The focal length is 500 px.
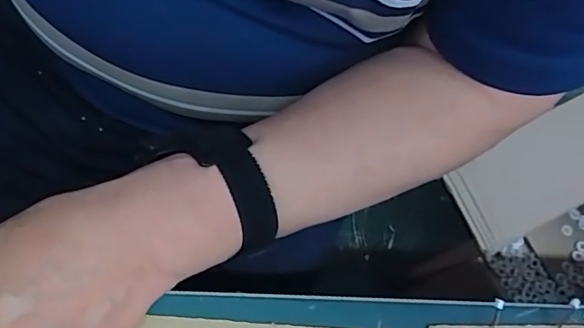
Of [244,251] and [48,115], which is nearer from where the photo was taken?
[244,251]

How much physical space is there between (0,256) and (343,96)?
207 mm

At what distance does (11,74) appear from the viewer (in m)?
0.43

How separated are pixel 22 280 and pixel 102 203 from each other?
0.188ft

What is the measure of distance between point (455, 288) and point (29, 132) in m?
0.68

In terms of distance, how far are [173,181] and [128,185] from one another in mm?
25

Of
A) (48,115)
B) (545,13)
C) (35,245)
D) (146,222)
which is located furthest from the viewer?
(48,115)

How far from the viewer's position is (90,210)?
0.25 metres

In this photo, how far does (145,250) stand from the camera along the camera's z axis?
10.15 inches

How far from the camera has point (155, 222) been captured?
263 mm

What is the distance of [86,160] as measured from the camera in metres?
0.42

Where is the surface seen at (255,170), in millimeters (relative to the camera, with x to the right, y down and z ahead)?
(-22, 4, 281)

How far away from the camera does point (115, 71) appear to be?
0.34m

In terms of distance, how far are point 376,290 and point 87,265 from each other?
0.87m

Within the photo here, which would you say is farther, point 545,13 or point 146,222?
point 545,13

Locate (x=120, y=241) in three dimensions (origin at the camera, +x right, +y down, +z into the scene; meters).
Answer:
(-0.091, 0.041, 0.252)

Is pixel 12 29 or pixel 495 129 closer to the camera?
pixel 495 129

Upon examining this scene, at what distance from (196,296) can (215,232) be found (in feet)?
0.16

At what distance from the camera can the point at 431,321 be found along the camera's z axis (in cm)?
32.4

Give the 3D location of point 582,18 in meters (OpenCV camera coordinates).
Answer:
(0.138, -0.071, 0.282)

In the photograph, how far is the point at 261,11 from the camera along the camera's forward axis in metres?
0.32

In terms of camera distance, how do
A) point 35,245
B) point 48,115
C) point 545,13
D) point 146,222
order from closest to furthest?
point 35,245, point 146,222, point 545,13, point 48,115

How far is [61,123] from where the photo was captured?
42.8 centimetres
